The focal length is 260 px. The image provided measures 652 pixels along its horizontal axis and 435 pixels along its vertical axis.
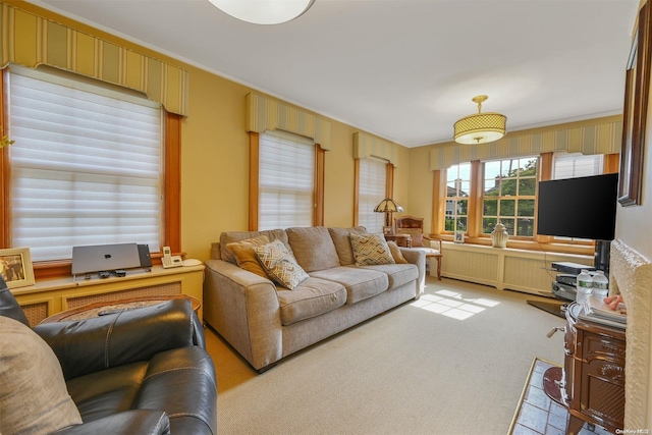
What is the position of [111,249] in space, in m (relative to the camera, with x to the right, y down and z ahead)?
(-1.64, 0.24, 2.00)

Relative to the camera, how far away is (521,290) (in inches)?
149

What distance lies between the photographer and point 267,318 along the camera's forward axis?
1.82 m

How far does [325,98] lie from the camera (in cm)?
314

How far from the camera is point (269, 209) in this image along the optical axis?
312 centimetres

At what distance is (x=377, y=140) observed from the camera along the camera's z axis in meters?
4.40

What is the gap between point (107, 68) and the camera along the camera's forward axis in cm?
198

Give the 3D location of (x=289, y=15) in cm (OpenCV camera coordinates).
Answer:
(-18, -98, 127)

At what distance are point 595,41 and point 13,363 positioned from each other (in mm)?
3545

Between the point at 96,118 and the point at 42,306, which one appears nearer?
the point at 42,306

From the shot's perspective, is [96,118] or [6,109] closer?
[6,109]

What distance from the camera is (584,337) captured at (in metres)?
1.22

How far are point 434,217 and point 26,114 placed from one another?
5.17 metres

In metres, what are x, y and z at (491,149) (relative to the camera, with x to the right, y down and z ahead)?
(2.66, -1.09, 4.21)

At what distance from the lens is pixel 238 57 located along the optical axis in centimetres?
235

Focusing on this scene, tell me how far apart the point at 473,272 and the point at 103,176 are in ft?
15.7

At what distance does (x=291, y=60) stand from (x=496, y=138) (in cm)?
229

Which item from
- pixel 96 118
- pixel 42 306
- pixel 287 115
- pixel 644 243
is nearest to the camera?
pixel 644 243

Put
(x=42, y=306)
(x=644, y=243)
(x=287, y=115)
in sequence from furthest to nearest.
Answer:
1. (x=287, y=115)
2. (x=42, y=306)
3. (x=644, y=243)

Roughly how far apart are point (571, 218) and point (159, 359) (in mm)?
3476

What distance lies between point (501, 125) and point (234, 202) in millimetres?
2782

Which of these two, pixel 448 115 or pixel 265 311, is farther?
pixel 448 115

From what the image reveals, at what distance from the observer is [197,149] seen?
2502 millimetres
